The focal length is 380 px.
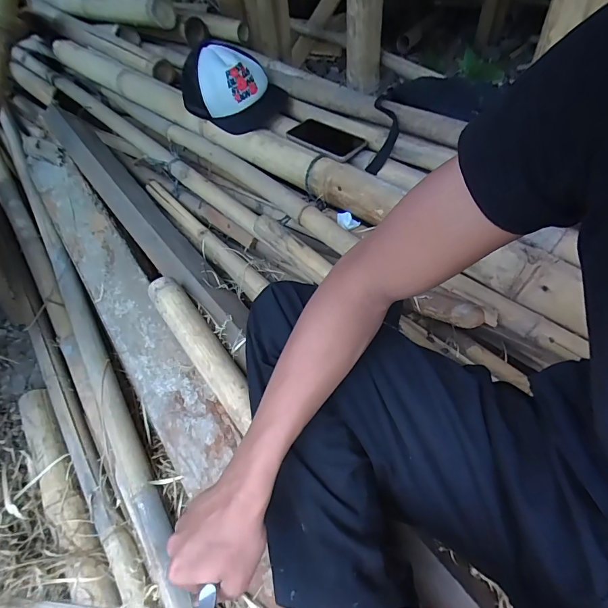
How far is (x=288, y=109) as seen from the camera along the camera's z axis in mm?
832

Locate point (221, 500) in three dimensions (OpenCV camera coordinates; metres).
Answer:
(-0.074, 0.179, 0.344)

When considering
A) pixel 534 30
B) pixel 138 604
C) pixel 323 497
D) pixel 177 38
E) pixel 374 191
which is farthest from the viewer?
pixel 534 30

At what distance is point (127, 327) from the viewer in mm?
678

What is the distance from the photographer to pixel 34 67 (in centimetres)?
126.2

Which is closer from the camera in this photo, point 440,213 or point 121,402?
point 440,213

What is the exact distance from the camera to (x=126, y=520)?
555mm

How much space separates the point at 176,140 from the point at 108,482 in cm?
78.6

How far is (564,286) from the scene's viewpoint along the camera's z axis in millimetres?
538

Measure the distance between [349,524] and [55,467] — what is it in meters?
0.624

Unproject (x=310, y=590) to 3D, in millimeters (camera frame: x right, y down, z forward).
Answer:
(7, 296, 391)

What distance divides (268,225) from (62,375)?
0.457 m

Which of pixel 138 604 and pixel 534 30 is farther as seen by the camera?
pixel 534 30

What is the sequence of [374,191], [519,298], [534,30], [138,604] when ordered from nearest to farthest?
1. [138,604]
2. [519,298]
3. [374,191]
4. [534,30]

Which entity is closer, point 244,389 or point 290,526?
point 290,526

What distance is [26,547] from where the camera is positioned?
2.123ft

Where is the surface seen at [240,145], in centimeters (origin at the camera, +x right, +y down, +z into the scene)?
(-14.1, -34.9, 83.6)

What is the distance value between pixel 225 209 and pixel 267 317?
0.431 metres

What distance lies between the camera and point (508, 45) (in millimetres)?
1826

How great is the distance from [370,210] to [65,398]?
633 mm

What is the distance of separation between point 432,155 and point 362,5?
40.9cm

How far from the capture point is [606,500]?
0.296m

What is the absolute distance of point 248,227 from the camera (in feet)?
2.529
